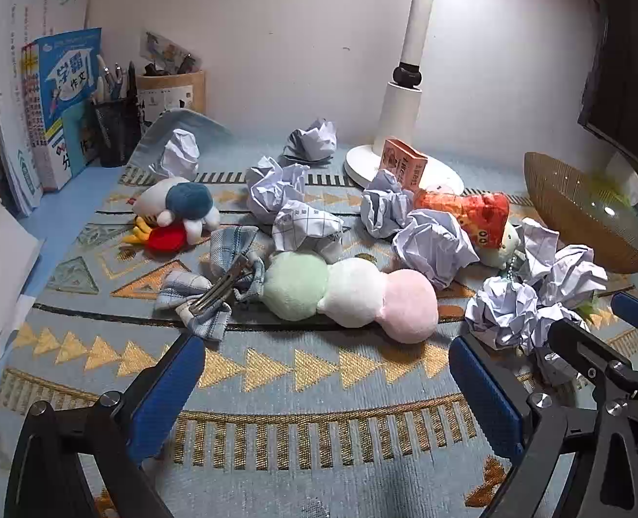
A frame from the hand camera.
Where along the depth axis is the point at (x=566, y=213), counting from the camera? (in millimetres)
248
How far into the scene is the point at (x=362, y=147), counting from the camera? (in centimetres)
39.2
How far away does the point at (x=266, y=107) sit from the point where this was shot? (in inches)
15.0
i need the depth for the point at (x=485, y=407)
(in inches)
2.9
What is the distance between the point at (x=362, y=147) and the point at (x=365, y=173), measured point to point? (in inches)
3.4
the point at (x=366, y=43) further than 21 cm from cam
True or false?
True
